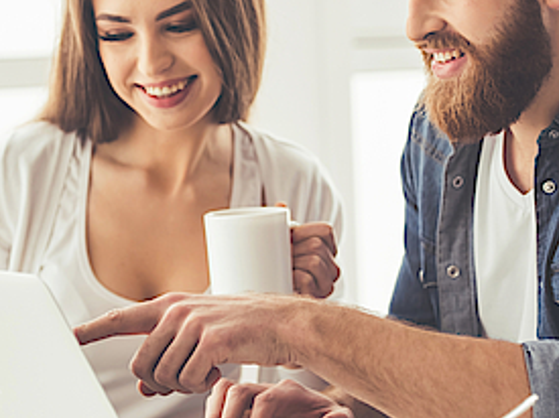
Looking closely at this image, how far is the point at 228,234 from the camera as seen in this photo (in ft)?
4.10

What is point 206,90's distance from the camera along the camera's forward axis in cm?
184

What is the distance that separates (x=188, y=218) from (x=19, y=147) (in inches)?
11.6

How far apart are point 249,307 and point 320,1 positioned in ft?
5.15

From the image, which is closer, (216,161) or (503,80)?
(503,80)

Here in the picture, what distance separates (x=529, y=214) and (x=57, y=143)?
0.77 metres

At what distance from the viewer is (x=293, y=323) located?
1100mm

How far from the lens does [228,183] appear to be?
1936 millimetres

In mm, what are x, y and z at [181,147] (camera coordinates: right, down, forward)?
(-166, -105, 1942)

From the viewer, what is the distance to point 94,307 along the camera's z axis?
176 centimetres

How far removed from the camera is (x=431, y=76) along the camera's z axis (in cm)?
157

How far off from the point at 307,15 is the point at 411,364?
5.10 feet

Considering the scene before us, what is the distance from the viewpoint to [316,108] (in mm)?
2575

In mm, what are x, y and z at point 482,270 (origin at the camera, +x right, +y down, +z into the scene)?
(285, 87, 1615)

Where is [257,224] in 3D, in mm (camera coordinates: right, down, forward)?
(-24, 16, 1249)

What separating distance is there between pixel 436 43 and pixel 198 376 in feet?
2.06

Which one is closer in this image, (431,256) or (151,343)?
(151,343)

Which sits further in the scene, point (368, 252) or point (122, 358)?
point (368, 252)

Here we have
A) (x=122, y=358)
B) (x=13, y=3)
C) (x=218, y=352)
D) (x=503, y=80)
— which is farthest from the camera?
(x=13, y=3)

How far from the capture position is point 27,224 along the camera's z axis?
180 centimetres

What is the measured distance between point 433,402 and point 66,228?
0.85m

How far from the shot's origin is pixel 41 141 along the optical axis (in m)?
1.85

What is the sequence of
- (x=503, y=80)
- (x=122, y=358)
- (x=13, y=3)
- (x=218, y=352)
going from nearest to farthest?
(x=218, y=352) → (x=503, y=80) → (x=122, y=358) → (x=13, y=3)
